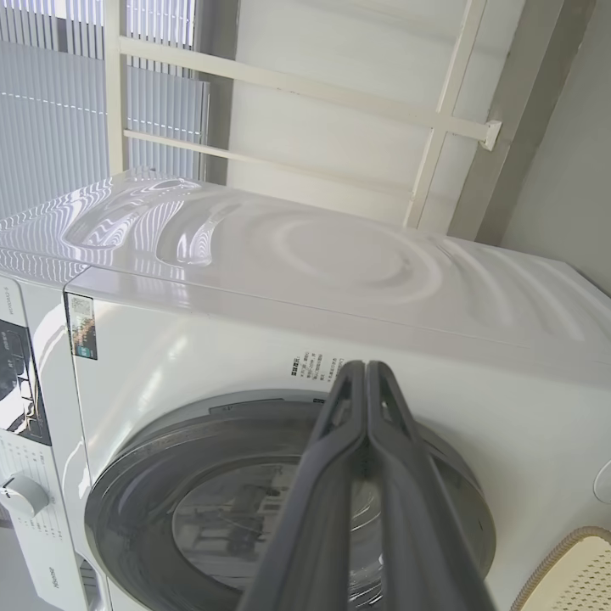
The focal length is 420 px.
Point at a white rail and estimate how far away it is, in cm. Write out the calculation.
Location: (434, 117)
Edges: (107, 113), (452, 113)
Apparent span = 452 - 107 = 345 px
Actual span: about 83.1 cm
Distance from the camera = focal length * actual span / apparent span = 420 * 83.1 / 345 = 101.2 cm
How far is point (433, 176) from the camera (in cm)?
107.4
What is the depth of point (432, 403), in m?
0.391
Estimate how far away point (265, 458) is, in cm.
40.4
